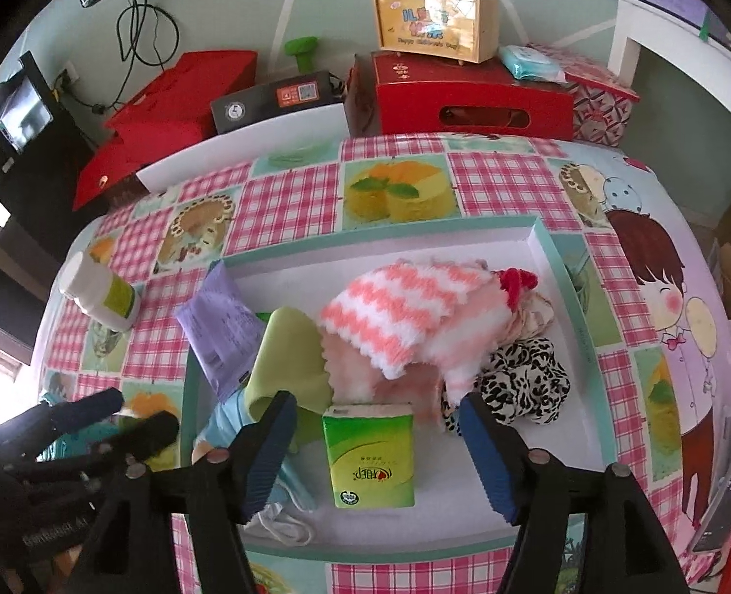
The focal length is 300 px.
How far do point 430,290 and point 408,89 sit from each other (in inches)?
14.63

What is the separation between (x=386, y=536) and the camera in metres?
0.147

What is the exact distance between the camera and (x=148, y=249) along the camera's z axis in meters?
0.327

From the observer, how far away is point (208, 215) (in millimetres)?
328

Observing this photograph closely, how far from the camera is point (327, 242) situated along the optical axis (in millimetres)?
239

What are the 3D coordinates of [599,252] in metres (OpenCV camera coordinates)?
(0.223, -0.047, 0.224)

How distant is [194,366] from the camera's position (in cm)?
20.4

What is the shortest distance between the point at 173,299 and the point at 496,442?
32.1 cm

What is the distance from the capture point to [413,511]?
15.3 centimetres

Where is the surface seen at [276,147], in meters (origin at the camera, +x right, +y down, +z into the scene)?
(-0.133, -0.223, 0.397)

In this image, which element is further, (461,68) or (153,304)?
(461,68)

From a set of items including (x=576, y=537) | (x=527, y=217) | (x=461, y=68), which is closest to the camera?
(x=576, y=537)

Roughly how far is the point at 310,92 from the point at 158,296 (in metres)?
0.330

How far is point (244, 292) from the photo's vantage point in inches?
10.08

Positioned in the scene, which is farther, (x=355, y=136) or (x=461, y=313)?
(x=355, y=136)

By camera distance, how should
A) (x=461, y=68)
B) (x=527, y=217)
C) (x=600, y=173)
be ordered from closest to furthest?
1. (x=527, y=217)
2. (x=600, y=173)
3. (x=461, y=68)

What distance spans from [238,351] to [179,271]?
0.589ft

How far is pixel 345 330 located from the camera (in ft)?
0.547

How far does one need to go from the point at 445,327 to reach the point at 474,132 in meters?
0.396

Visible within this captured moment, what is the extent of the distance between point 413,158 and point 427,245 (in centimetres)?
13.2

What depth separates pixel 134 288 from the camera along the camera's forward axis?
0.984ft

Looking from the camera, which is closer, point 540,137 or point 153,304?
point 153,304

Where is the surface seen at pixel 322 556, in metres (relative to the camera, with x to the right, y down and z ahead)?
(-0.027, 0.152, 0.128)
